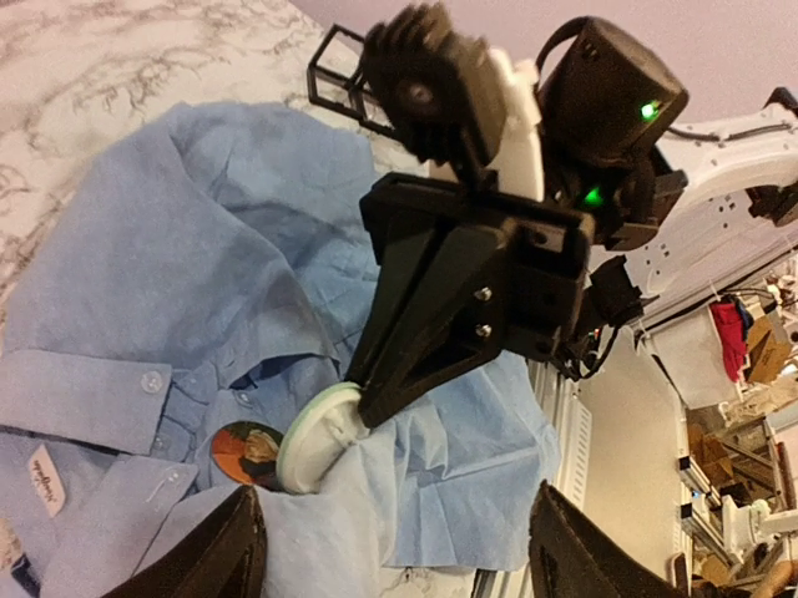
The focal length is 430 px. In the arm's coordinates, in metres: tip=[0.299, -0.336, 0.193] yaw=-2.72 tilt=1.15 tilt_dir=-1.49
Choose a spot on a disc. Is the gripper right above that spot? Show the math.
Disc: pixel (314, 439)
Going straight down, the gripper lands at: (340, 518)
Error right in the picture ≈ -0.008 m
Error up in the picture ≈ 0.024 m
Picture right, in the arm's axes = (cos(yaw), sin(yaw)) = (cos(-2.72), sin(-2.72)) = (-0.912, -0.409)
Picture up, in the arm's axes = (-sin(yaw), cos(yaw)) = (0.409, -0.912)
Move = error right * picture right + error up * picture up = -0.008 * (-0.912, -0.409) + 0.024 * (0.409, -0.912) = (0.017, -0.019) m
Goal = tip + move = (0.299, -0.336) + (0.017, -0.019) = (0.316, -0.355) m
Distance to move = sqrt(0.017^2 + (-0.019)^2) = 0.025 m
Lined up (within 0.02 m)? 0.025 >= 0.02, so no
